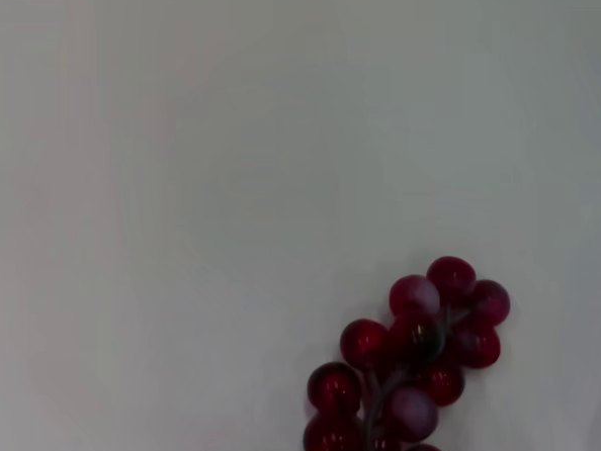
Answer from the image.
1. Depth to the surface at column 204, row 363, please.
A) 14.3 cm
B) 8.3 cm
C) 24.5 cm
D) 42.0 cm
C)
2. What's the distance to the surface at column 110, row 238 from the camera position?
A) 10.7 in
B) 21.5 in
A)
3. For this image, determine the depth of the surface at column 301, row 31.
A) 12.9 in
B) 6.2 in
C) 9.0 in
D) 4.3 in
A)
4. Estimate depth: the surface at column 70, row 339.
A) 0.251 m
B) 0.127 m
A)
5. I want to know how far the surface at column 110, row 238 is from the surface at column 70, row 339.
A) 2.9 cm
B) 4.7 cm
B)
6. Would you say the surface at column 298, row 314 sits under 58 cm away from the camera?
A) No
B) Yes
B)
